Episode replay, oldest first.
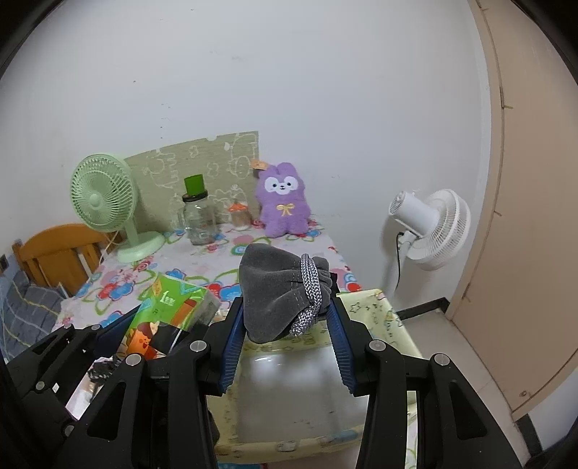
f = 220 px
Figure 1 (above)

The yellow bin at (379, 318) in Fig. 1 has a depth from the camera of 23.1 centimeters.
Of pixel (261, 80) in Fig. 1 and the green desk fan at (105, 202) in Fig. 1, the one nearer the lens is the green desk fan at (105, 202) in Fig. 1.
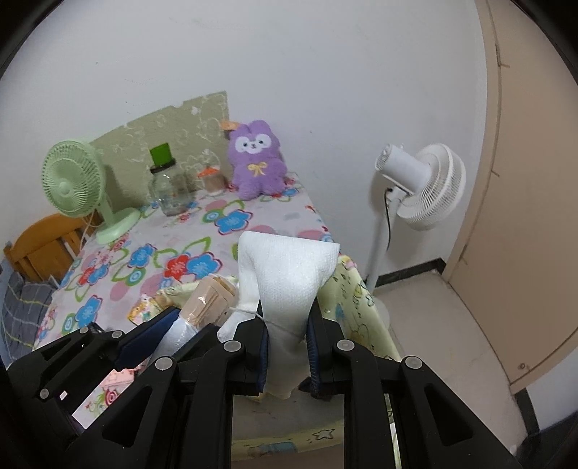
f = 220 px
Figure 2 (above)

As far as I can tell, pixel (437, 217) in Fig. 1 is 58.1 centimeters from the camera.
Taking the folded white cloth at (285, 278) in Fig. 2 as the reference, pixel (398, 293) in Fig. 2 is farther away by 100.5 centimeters.
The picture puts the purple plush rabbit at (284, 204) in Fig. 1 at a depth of 57.6 centimeters.
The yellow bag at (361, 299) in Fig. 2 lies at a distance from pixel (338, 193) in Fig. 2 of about 62.6 centimeters.
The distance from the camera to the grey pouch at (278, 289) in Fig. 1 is 11.4 centimeters.
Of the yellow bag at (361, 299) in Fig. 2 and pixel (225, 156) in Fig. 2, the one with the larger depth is pixel (225, 156) in Fig. 2.
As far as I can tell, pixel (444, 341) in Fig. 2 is 83.7 centimeters from the camera.
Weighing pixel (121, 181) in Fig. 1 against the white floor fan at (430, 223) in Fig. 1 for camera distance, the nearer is pixel (121, 181) in Fig. 1.
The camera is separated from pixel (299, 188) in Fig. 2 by 56.2 centimeters.
